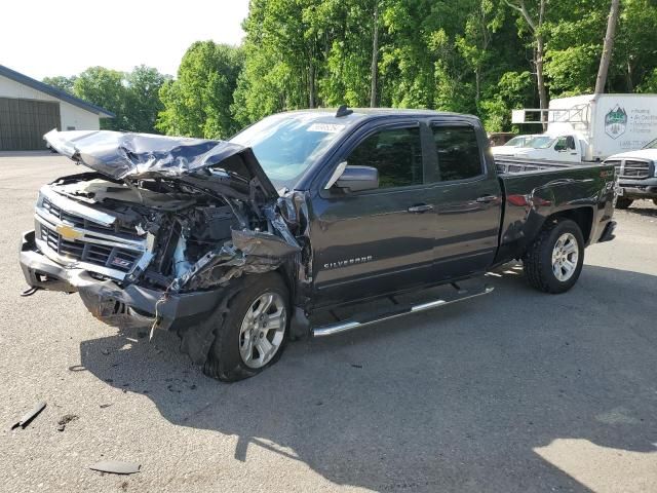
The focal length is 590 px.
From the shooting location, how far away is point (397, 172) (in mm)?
5023

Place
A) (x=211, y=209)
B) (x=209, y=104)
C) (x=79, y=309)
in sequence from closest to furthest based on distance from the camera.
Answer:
(x=211, y=209) < (x=79, y=309) < (x=209, y=104)

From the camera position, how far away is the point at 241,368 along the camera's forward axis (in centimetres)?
413

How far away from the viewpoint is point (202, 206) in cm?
398

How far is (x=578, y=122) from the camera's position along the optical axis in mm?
23281

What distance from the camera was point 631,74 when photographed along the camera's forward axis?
32781 millimetres

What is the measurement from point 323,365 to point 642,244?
25.1 feet

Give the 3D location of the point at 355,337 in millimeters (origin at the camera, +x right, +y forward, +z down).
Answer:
(237, 5172, 792)

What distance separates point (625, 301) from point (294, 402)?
14.6ft

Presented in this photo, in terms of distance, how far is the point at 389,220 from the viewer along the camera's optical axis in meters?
4.86

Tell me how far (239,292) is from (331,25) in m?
39.8

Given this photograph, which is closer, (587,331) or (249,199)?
(249,199)

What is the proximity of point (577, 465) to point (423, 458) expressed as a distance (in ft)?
2.86

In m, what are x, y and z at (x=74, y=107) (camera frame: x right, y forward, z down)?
(-20.47, 47.81, -11.21)

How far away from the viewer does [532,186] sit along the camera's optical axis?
616cm

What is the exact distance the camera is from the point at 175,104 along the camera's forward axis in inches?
2923

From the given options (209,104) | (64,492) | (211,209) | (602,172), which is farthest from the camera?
(209,104)

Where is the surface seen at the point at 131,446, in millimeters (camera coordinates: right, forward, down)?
(-1105, 3336, 1123)

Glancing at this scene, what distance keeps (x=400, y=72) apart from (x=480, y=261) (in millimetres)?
34141

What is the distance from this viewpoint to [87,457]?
126 inches

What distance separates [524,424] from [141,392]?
2511 mm

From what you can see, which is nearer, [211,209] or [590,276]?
[211,209]
